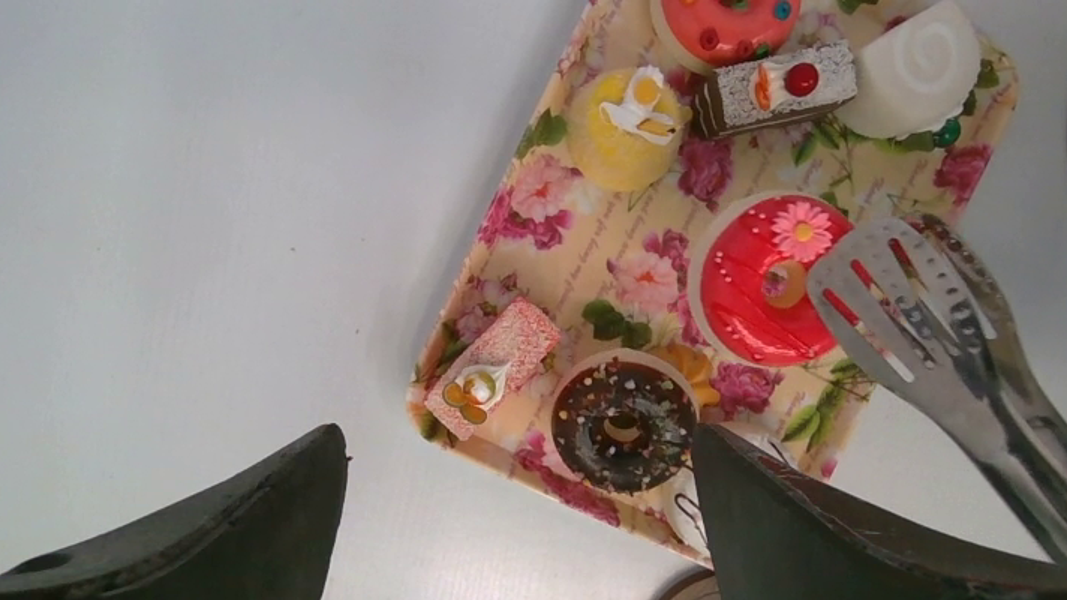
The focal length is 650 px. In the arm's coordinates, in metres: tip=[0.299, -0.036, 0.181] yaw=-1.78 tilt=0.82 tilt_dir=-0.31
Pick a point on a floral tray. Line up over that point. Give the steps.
Floral tray: pixel (549, 197)
Going straight down, the gripper lands at: (490, 386)
Offset right in the image: about 0.032 m
Offset up in the image: about 0.086 m
Image right, in the arm's axes = (cos(yaw), sin(yaw)) = (cos(-1.78), sin(-1.78)) = (-0.208, -0.978)
Image up, in the arm's axes = (-sin(yaw), cos(yaw)) = (0.978, -0.208)
Move = offset right * image right + offset up * image up = 0.032 * (-0.208, -0.978) + 0.086 * (0.978, -0.208) = (0.077, -0.049) m
New position = tip + move = (0.299, -0.036) + (0.077, -0.049) = (0.376, -0.085) m
Distance to move = sqrt(0.077^2 + (-0.049)^2) = 0.091 m
Lined up to begin with (within 0.02 m)? 0.091 >= 0.02, so no
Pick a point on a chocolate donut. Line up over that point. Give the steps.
Chocolate donut: pixel (622, 425)
Going straight down, the gripper lands at: (490, 386)
Offset right in the image: about 0.059 m
Offset up in the image: about -0.020 m
Image right, in the arm's axes = (cos(yaw), sin(yaw)) = (cos(-1.78), sin(-1.78)) = (-0.208, -0.978)
Image up, in the arm's axes = (-sin(yaw), cos(yaw)) = (0.978, -0.208)
Move = offset right * image right + offset up * image up = 0.059 * (-0.208, -0.978) + (-0.020) * (0.978, -0.208) = (-0.032, -0.054) m
New position = tip + move = (0.299, -0.036) + (-0.032, -0.054) = (0.267, -0.090) m
Distance to move = sqrt((-0.032)^2 + (-0.054)^2) = 0.063 m
Lined up to begin with (within 0.02 m)? 0.063 >= 0.02, so no
